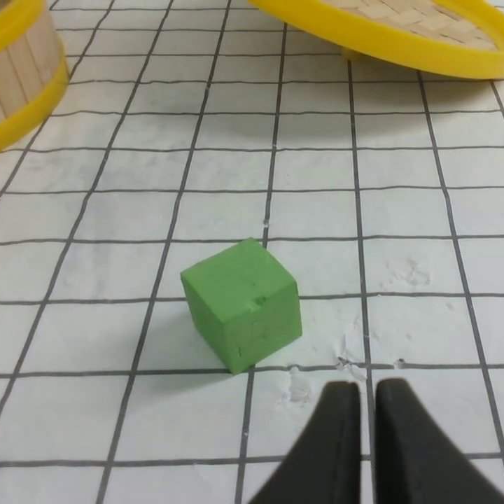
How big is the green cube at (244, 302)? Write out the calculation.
Actual size ≈ 4.7 cm
Edges: (214, 255), (275, 351)
Size in the image = √((275 - 214)² + (351 - 255)²) = 114 px
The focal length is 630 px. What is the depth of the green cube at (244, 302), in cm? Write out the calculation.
Distance = focal length · actual size / size in the image = 630 · 4.7 / 114 = 26.0 cm
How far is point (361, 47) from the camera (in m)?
0.343
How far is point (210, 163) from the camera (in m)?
0.367
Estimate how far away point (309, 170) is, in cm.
36.2
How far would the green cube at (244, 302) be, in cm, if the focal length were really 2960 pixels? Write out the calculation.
Distance = focal length · actual size / size in the image = 2960 · 4.7 / 114 = 122.0 cm
